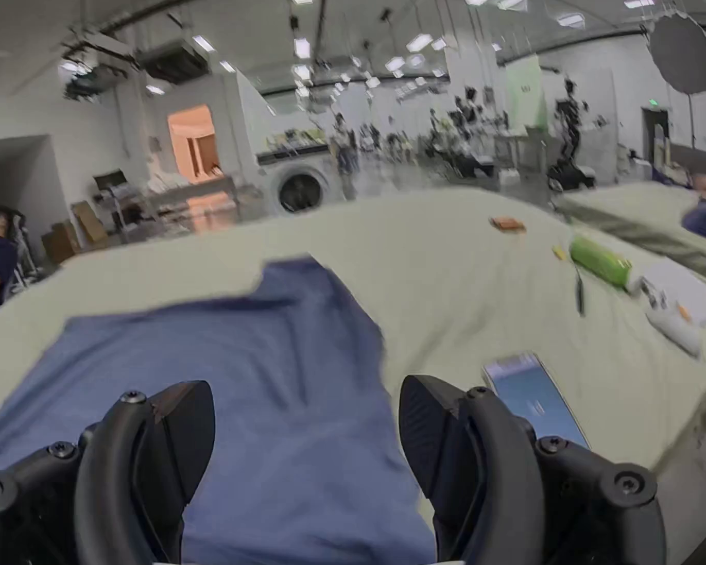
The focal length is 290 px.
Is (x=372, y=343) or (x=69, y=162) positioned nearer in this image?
(x=372, y=343)

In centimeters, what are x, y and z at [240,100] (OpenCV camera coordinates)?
(-256.7, -431.0, 565.1)

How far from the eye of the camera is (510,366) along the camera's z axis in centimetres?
31.2

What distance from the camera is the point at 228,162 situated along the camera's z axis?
6241mm

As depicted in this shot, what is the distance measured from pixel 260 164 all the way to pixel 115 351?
1.975m

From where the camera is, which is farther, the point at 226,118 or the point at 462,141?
the point at 226,118

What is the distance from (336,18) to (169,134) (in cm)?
572.1

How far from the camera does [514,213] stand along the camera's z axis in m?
0.817

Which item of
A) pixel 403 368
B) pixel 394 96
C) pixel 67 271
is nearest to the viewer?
pixel 403 368

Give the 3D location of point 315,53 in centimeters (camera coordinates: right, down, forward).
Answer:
(-84.7, -634.9, 644.5)

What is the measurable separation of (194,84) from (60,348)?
756.6 cm

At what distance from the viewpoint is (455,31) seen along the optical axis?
16.555 ft

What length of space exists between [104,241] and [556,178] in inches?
300.06

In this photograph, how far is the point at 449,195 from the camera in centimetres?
110.7

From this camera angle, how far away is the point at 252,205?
5.030 metres

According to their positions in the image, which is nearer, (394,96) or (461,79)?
(461,79)

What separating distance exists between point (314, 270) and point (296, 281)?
2.11 inches

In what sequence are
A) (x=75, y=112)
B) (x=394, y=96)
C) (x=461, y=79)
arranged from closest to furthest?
(x=75, y=112) → (x=461, y=79) → (x=394, y=96)

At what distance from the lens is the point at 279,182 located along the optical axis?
2.129 m

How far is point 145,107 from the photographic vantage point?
4868 millimetres

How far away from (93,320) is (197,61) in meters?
6.972

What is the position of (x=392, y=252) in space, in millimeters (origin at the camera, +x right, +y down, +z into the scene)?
(91, -68, 660)

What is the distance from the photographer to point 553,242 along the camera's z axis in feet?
1.955
